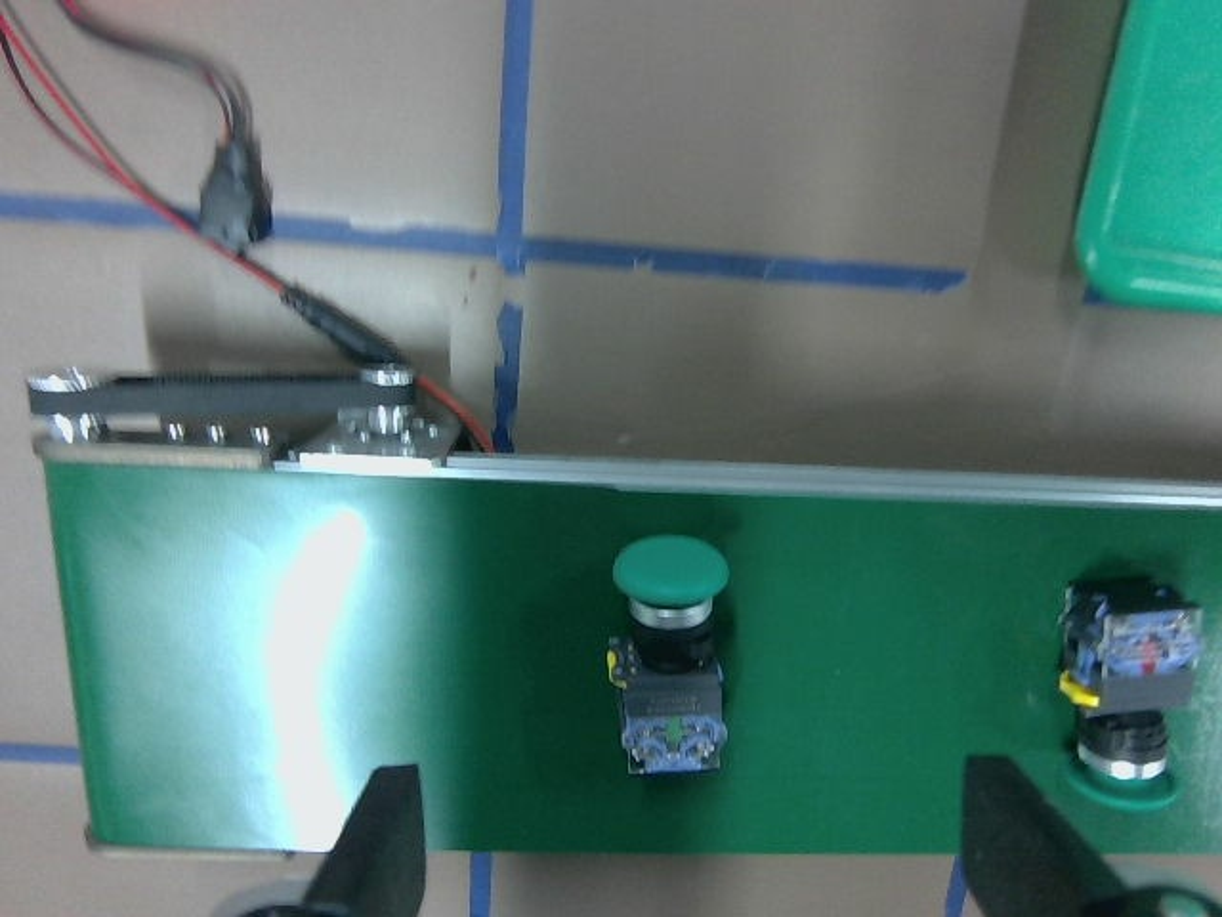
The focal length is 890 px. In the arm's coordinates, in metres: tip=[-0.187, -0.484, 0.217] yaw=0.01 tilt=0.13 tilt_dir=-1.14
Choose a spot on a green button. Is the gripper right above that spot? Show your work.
Green button: pixel (669, 572)
Going straight down, the gripper lands at: (631, 529)
Offset right in the picture ≈ 0.012 m
Offset up in the picture ≈ -0.014 m
Picture right, in the arm's axes = (cos(yaw), sin(yaw)) = (cos(0.01), sin(0.01)) = (1.000, 0.010)
Picture up, in the arm's axes = (-sin(yaw), cos(yaw)) = (-0.010, 1.000)
Move = offset right · picture right + offset up · picture up = 0.012 · (1.000, 0.010) + (-0.014) · (-0.010, 1.000) = (0.012, -0.014) m
New position = tip + move = (-0.187, -0.484) + (0.012, -0.014) = (-0.175, -0.498) m
Distance to move = √(0.012² + (-0.014)²) = 0.018 m
Lined up (within 0.02 m)? 0.018 < 0.02, so yes
